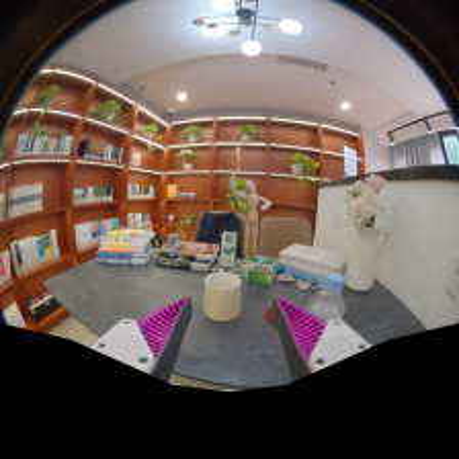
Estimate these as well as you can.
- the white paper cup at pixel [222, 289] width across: 0.08 m.
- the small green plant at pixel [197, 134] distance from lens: 2.38 m.
